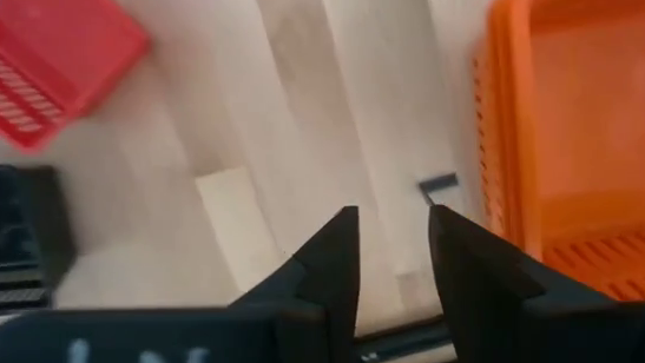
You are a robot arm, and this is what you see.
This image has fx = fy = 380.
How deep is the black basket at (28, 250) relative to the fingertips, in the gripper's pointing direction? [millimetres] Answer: 164
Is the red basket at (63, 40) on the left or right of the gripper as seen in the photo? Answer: left
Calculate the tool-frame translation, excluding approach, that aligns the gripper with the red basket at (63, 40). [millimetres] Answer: left by 233, then up by 43
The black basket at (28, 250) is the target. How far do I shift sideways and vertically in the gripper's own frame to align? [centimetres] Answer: left by 27.7, then down by 11.7
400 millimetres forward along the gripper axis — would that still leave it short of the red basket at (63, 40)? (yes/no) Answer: no
